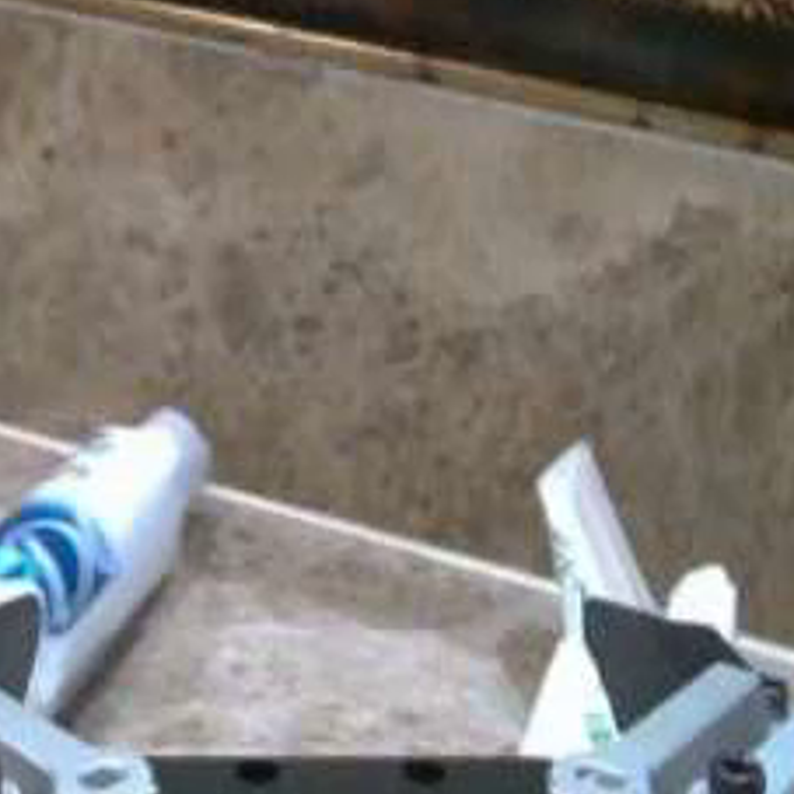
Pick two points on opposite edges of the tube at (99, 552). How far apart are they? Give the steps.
Physical span ≈ 4.4 cm
Opposite edges: (32, 491), (151, 599)
Apparent span = √((151 - 32)² + (599 - 491)²) = 161 px
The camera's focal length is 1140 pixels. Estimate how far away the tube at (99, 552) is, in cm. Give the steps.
Distance = focal length × physical span / apparent span = 1140 × 4.4 / 161 = 31.2 cm
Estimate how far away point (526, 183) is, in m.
0.376
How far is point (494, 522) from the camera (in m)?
0.394
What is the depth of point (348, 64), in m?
0.384
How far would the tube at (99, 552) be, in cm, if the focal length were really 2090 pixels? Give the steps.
Distance = focal length × physical span / apparent span = 2090 × 4.4 / 161 = 57.1 cm
